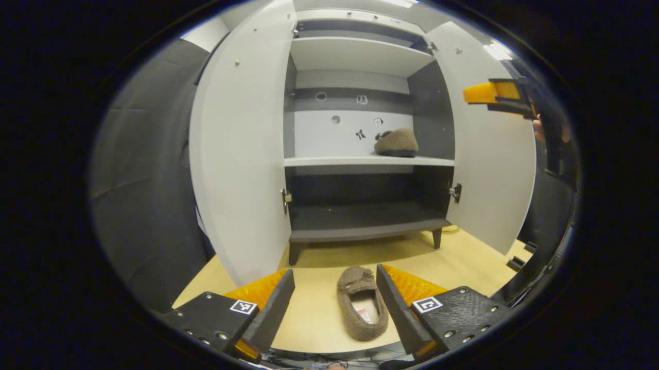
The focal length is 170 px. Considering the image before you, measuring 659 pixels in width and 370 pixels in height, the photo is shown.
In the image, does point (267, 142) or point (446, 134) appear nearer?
point (267, 142)

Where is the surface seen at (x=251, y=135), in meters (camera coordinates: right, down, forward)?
(-0.106, -0.078, 0.189)

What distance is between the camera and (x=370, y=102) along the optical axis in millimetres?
611

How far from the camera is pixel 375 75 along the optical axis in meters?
0.570

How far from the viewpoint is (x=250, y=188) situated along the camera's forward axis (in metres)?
0.194

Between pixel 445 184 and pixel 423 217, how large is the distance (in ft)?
0.435

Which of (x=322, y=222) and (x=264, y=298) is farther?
(x=322, y=222)

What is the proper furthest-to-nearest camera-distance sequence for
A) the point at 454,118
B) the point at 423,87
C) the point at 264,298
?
the point at 423,87 > the point at 454,118 > the point at 264,298

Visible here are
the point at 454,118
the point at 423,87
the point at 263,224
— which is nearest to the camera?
the point at 263,224

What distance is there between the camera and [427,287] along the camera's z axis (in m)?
0.086

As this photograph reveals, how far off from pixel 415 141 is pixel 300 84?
0.540 m

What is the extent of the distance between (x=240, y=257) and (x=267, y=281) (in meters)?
0.052

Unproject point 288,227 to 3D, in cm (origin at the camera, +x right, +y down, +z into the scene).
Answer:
(-10.3, 10.8, 36.9)

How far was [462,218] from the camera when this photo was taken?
0.327 metres

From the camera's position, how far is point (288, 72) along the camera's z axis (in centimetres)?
39.2

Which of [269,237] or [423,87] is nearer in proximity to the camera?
[269,237]

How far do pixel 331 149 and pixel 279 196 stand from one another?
0.398 meters

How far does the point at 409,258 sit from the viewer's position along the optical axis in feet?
1.304

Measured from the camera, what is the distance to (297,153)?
0.645 m

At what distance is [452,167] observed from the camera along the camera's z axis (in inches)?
14.86

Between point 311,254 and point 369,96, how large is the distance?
0.732 metres

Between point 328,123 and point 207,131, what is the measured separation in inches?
23.19

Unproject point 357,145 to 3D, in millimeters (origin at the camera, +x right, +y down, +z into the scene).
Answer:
(108, -197, 659)
